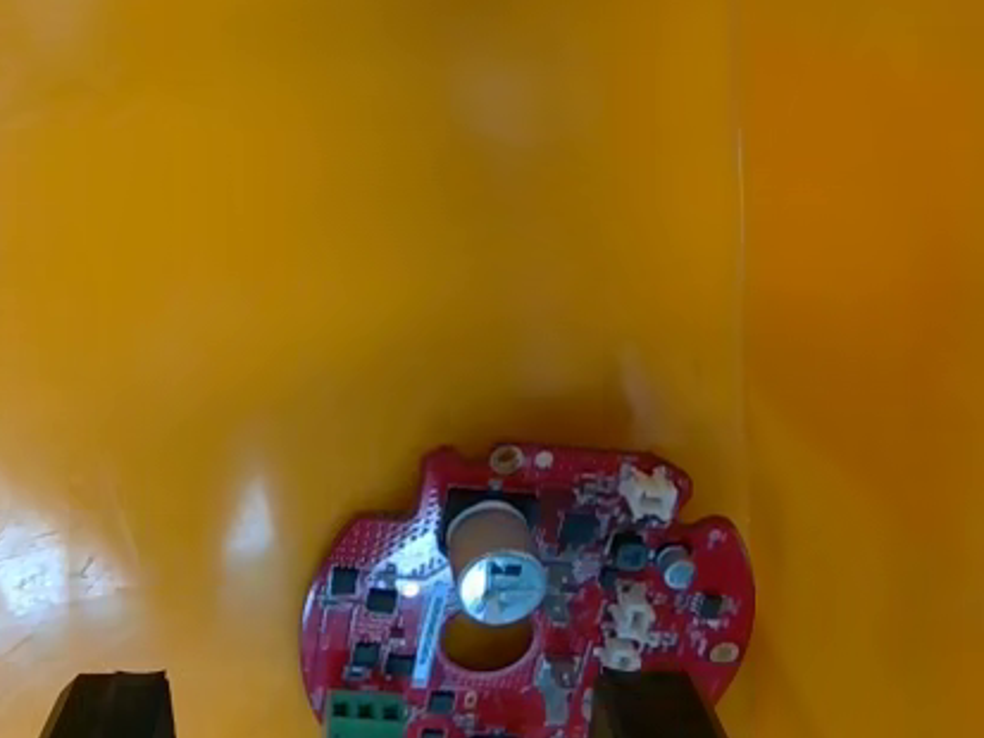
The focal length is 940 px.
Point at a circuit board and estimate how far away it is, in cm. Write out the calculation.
Location: (615, 553)
Edges: (303, 623), (750, 614)
Span in the image = sqrt((750 - 303)^2 + (623 - 614)^2) = 447 px
True span ≈ 9.0 cm
Depth = focal length * true span / span in the image = 940 * 9.0 / 447 = 18.9 cm
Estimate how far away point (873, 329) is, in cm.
14.5
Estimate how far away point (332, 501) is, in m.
0.175
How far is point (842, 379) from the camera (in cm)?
15.5
